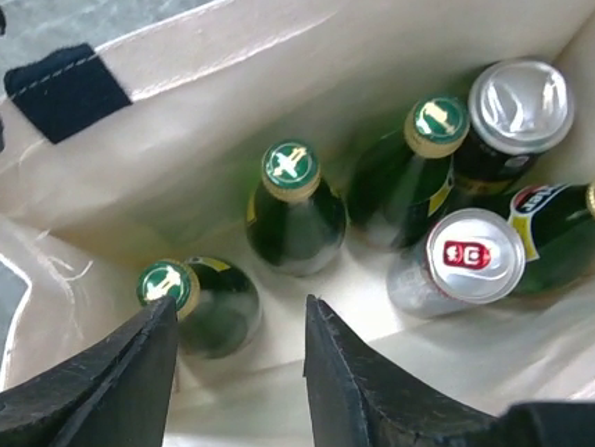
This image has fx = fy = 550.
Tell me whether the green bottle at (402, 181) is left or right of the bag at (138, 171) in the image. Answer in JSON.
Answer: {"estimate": "right"}
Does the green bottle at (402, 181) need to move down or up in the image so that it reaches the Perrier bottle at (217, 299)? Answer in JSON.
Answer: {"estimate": "down"}
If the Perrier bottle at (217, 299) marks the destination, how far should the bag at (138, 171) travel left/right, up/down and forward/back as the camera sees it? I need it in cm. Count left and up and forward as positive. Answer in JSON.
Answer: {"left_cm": -3, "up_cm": -6, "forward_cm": 5}
